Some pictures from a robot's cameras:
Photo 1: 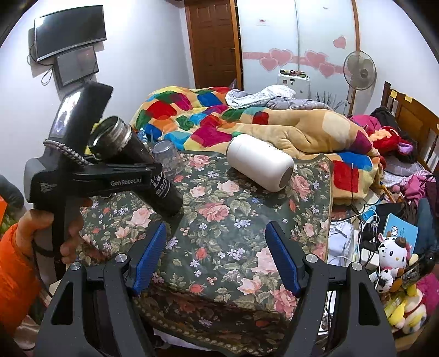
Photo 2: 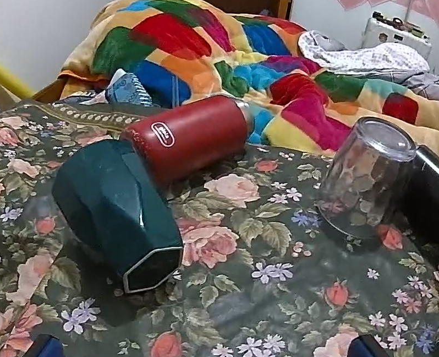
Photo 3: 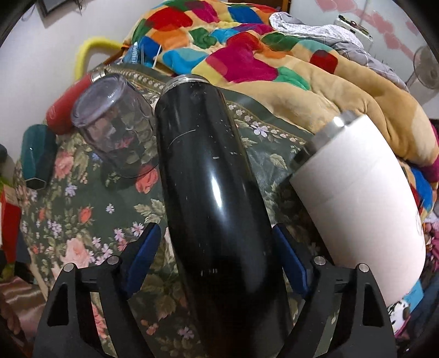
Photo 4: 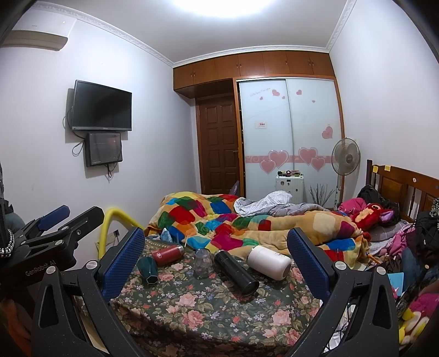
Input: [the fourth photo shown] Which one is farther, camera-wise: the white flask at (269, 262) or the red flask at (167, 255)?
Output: The red flask is farther.
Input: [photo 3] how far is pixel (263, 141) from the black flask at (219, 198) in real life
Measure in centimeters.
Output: About 9.9 cm, straight-line.
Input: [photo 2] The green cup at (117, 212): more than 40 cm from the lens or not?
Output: no
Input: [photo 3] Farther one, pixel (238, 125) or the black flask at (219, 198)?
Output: Pixel (238, 125) is further away.
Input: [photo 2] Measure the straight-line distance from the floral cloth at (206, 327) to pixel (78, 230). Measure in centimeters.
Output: I'd say 10.2 cm.
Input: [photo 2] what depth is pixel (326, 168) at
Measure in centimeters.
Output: The depth is 33.4 cm.
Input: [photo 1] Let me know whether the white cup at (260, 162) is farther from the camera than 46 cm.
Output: no
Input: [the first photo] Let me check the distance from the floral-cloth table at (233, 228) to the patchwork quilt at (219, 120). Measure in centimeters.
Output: ~61.4 cm
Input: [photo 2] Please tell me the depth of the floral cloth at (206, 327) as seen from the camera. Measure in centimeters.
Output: Around 19.6 cm.
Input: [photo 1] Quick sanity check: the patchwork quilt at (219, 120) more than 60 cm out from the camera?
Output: yes
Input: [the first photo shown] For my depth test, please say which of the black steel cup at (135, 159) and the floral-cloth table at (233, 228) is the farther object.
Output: Probably the floral-cloth table.
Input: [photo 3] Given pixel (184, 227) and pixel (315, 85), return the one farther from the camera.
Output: I'd go with pixel (315, 85).
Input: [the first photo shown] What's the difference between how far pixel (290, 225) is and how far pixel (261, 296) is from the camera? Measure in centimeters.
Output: 8.5 cm more distance.
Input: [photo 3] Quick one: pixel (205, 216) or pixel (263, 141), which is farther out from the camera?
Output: Probably pixel (263, 141).
